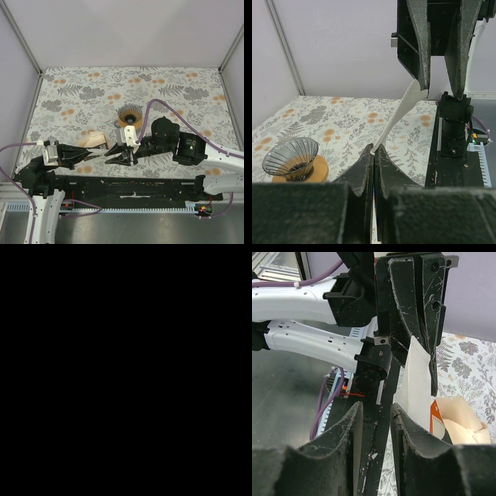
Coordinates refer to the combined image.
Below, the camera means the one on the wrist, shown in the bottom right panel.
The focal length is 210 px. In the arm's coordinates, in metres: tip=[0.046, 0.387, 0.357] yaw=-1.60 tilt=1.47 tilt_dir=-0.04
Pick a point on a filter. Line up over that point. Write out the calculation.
Filter: at (415, 382)
Where the gripper would land: (360, 483)
Error right in the image ~ 0.032 m
Error up in the image ~ 0.025 m
Image right, in the arm's axes = (cos(yaw), sin(yaw)) = (cos(-1.60), sin(-1.60)) = (-0.029, -1.000)
Image up, in the arm's axes = (-sin(yaw), cos(yaw)) = (1.000, -0.029)
Move = error right * image right + error up * image up = 0.032 * (-0.029, -1.000) + 0.025 * (1.000, -0.029) = (0.024, -0.033) m
Target = tip + move = (0.046, 0.387) + (0.024, -0.033) = (0.070, 0.354) m
Distance to move = sqrt(0.024**2 + (-0.033)**2) = 0.041 m
Already lined up (within 0.02 m)? 0.041 >= 0.02, so no
